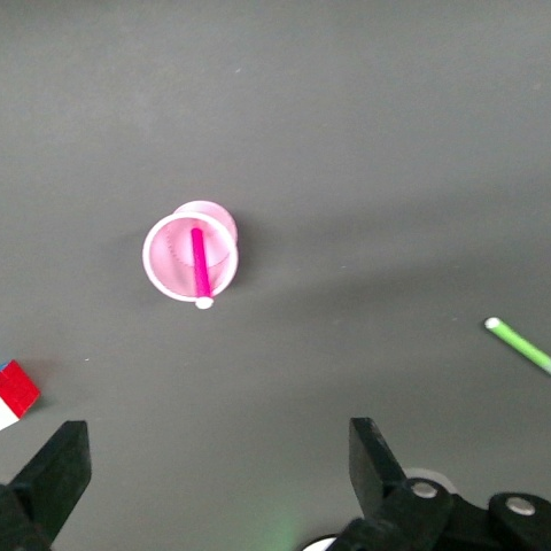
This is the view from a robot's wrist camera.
What lateral and vertical jog brings the TCP onto the line toward the pink marker at pixel (203, 293)?

3.4 centimetres to the left and 2.6 centimetres up.

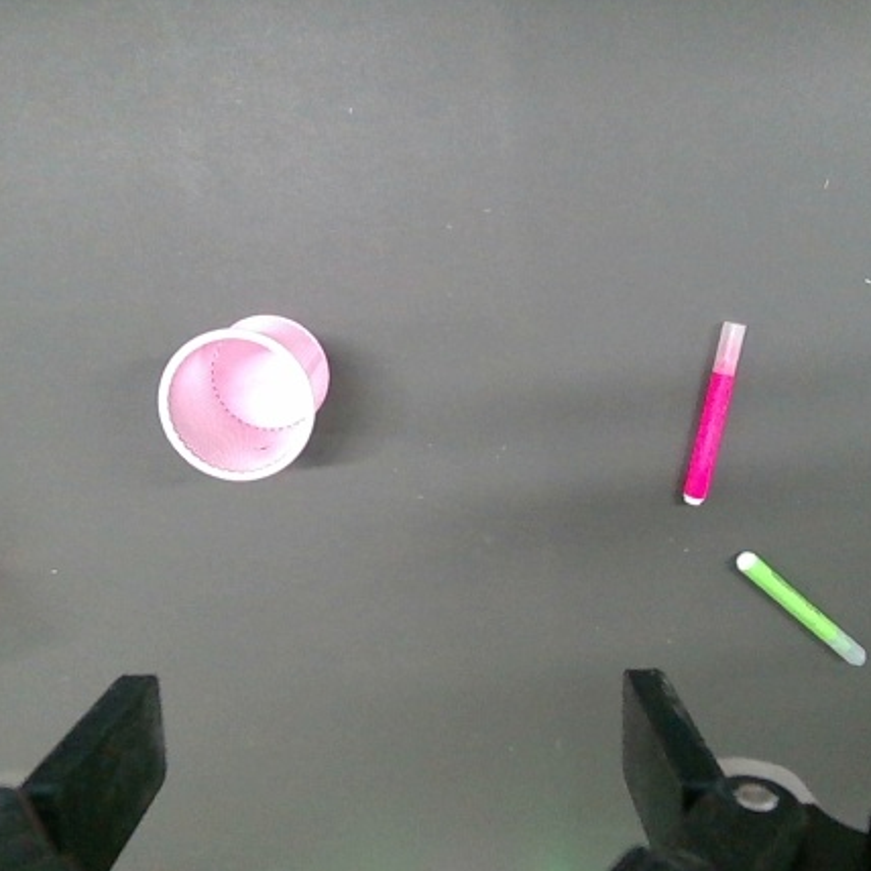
What lateral and vertical jog brings the TCP onto the line toward the pink marker?

19.7 centimetres to the right and 3.0 centimetres up.

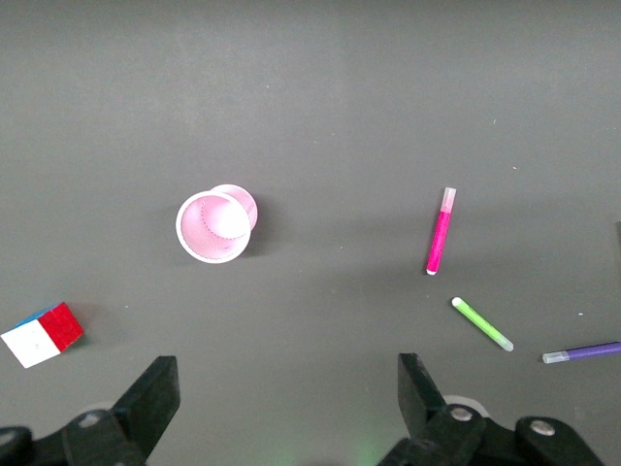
What lateral and vertical jog brings the TCP onto the line toward the cup?

13.0 centimetres to the left and 5.2 centimetres up.

